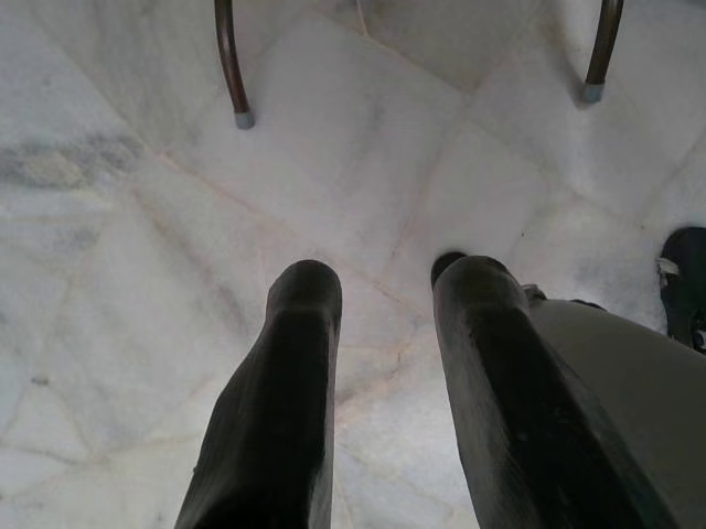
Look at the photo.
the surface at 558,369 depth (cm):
6
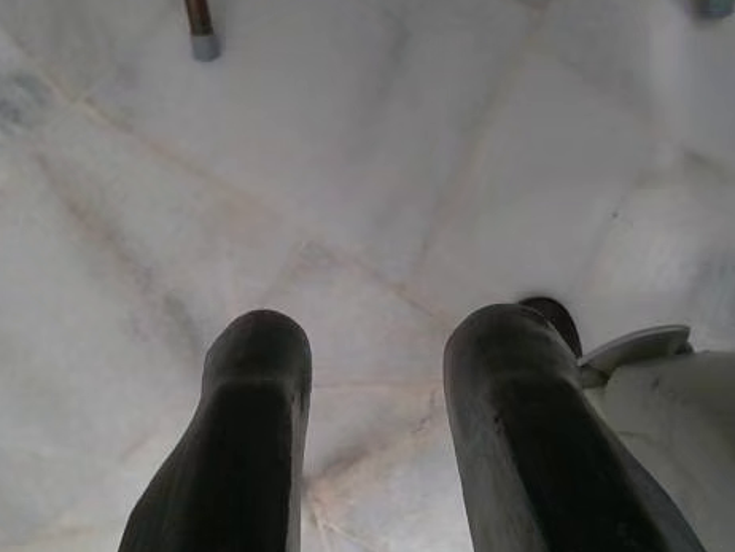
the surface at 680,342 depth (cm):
42
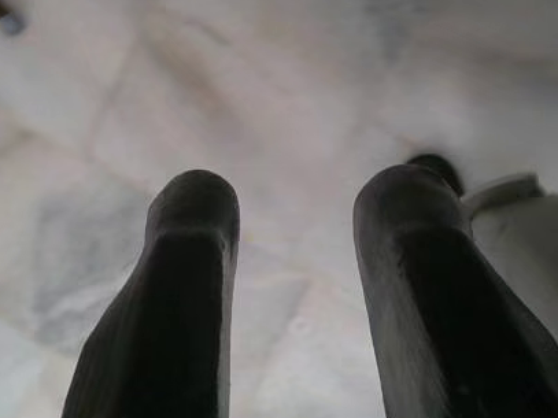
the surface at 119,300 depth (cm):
7
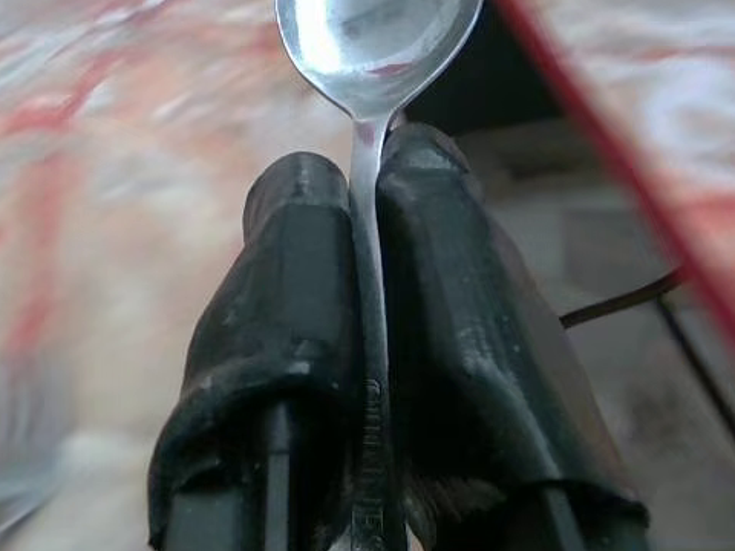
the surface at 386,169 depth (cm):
8
